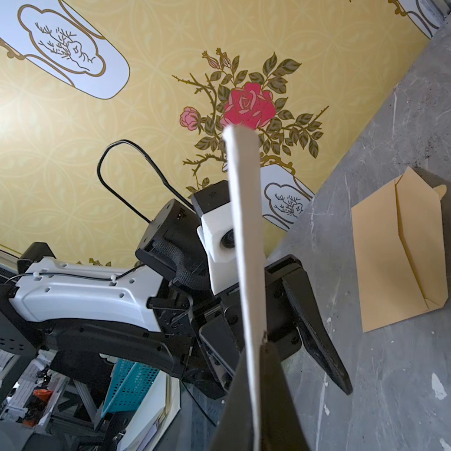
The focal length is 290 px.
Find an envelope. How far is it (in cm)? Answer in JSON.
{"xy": [398, 232], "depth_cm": 41.9}
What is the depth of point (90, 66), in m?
0.57
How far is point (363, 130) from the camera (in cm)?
64.4
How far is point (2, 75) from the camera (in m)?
0.55
